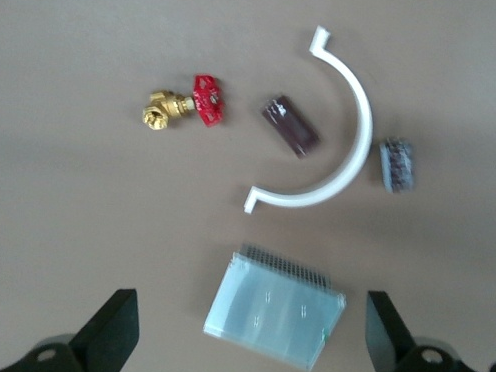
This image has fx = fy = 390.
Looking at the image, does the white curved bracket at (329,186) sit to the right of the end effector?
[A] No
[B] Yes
[B] Yes
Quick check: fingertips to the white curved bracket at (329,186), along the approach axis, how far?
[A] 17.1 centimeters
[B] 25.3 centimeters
[B] 25.3 centimeters
